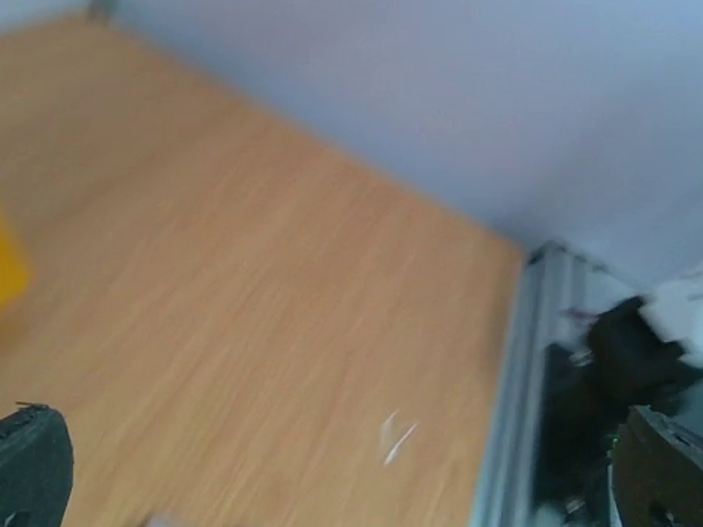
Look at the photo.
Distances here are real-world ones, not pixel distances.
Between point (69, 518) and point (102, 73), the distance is 21.6 in.
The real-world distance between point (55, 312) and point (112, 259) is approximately 3.0 in.
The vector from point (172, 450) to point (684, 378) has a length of 15.2 in.
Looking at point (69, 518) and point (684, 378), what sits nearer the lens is point (69, 518).
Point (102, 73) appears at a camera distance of 28.1 in.
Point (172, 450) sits 16.3 in from the camera.
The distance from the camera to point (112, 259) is 20.2 in.
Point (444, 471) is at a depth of 19.2 in.
